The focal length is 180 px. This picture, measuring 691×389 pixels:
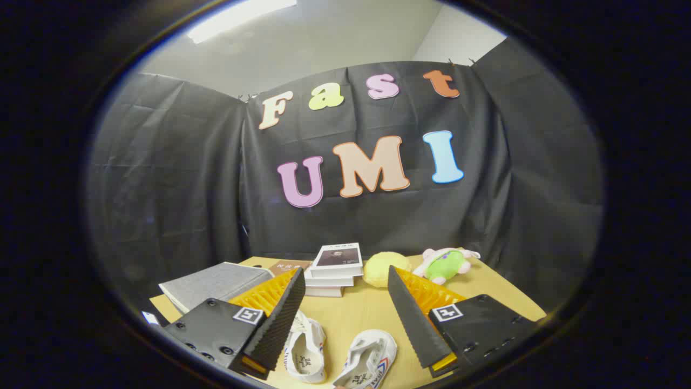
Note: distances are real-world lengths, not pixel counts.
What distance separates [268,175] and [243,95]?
114.4 centimetres

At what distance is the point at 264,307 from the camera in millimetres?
76

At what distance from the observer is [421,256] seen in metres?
0.786

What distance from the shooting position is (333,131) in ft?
3.321

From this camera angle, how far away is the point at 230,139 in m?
1.091

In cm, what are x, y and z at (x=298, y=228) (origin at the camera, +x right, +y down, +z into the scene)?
(-33.3, 20.3, 109.9)

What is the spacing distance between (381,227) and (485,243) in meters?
0.652

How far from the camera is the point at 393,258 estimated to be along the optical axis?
56.2cm

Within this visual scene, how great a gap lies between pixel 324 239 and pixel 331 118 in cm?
87.9

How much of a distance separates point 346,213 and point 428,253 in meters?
0.537

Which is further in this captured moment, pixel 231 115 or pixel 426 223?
pixel 231 115

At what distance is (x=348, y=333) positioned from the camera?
313 millimetres

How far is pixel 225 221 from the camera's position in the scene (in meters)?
0.986

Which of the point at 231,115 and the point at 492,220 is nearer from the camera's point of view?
the point at 492,220

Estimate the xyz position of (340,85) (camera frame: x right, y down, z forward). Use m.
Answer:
(-0.063, -0.930, 0.988)

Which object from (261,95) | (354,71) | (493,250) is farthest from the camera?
(261,95)

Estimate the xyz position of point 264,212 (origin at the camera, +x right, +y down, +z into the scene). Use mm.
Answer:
(-595, 90, 1140)

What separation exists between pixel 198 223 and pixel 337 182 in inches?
36.48

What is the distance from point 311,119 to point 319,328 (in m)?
1.236

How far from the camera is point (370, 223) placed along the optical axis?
3.238ft

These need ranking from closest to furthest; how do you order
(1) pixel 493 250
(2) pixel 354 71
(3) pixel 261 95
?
(1) pixel 493 250 → (2) pixel 354 71 → (3) pixel 261 95

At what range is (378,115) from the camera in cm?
93.8

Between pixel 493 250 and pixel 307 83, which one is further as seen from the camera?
pixel 307 83
